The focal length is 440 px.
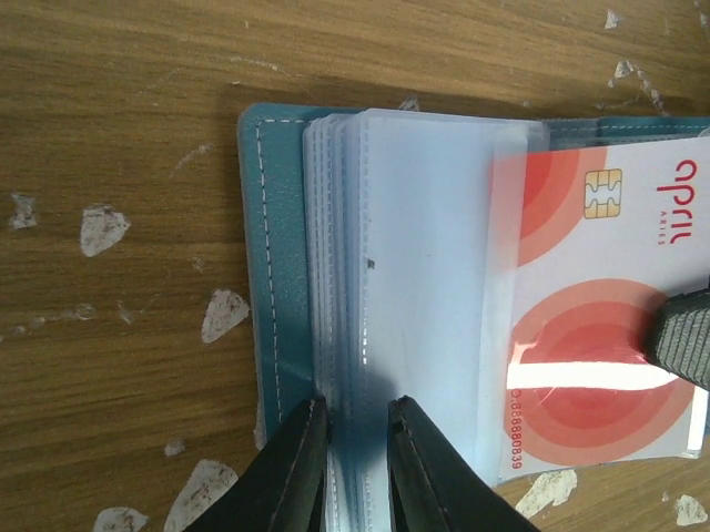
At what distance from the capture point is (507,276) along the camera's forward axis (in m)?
0.104

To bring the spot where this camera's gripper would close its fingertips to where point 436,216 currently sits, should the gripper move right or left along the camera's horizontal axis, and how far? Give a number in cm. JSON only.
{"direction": "right", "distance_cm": 1.7}

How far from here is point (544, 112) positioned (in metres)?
0.124

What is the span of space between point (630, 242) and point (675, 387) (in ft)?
0.144

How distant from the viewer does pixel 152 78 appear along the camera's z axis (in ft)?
0.260

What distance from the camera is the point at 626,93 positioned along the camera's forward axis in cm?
13.9

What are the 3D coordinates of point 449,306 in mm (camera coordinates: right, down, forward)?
(22, 8, 98)

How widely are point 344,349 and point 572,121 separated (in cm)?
8.3

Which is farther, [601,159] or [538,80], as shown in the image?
[538,80]

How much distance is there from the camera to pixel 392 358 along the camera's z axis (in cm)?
9.4

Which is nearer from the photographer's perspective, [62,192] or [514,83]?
[62,192]

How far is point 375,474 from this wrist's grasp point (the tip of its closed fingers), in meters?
0.012

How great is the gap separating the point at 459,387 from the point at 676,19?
0.147 m

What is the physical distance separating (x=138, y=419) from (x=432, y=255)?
0.068 metres

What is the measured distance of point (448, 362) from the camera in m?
0.101

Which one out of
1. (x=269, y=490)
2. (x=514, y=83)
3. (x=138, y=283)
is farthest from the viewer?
(x=514, y=83)

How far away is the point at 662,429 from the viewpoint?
118 millimetres

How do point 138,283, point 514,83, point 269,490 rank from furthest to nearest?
point 514,83
point 138,283
point 269,490

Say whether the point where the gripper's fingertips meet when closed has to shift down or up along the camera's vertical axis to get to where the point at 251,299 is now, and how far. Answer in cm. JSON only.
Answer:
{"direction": "up", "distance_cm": 2.8}

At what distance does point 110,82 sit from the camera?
7.6 cm

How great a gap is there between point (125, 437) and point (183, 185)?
0.163ft

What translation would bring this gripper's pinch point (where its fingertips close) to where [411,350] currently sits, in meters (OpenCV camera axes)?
(0.012, -0.017, 0.000)

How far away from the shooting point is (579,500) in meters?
0.148

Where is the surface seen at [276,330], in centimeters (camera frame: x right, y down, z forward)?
(-1.6, 1.2, 8.9)

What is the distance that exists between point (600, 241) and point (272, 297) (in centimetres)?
7.8

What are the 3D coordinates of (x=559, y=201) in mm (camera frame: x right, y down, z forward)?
(48, -16, 101)
